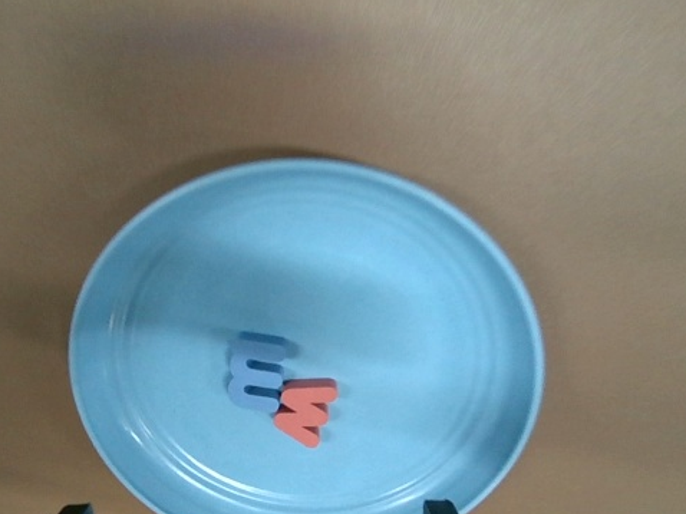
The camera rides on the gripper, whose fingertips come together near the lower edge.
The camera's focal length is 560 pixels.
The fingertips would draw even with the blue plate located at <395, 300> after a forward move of 8 cm.
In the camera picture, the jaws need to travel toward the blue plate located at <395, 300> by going up.
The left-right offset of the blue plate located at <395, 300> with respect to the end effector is 5 cm right.
